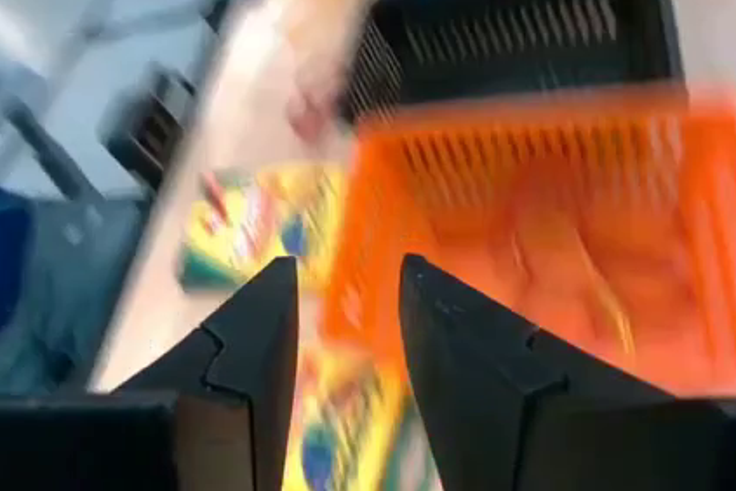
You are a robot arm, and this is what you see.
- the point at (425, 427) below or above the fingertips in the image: below
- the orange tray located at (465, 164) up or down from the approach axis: down
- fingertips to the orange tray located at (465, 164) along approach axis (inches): 6.4
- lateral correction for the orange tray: right
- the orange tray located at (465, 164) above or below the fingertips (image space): above
